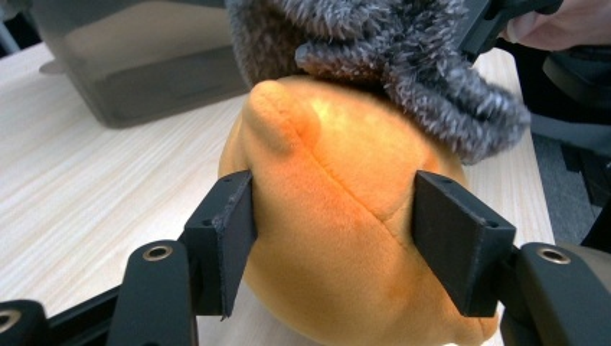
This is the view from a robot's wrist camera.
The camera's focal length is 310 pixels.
Prompt: Depth reading at the spot at pixel x=212, y=319? In millimeters, please. No need to be exact. Write numbers in words.
Response: One hundred sixty-seven millimetres.

Prompt: whats closer to the camera the spot at pixel x=62, y=105 or the spot at pixel x=409, y=329
Response: The spot at pixel x=409, y=329.

Prompt: Find the distance between the cloth at x=402, y=49 and the camera. In millimeters, please. No need to be exact. Write numbers in words.
Response: One hundred three millimetres.

Prompt: Which one is more in the foreground, the toy at x=332, y=209 or the spot at pixel x=205, y=121?
Response: The toy at x=332, y=209.

Prompt: Is the camera closer to the spot at pixel x=457, y=19 than to the spot at pixel x=512, y=15?
Response: Yes.

Prompt: Guess how far the spot at pixel x=375, y=133 is from the lens. In millimeters, please. No need to be exact. Write numbers in words.
Response: One hundred six millimetres.

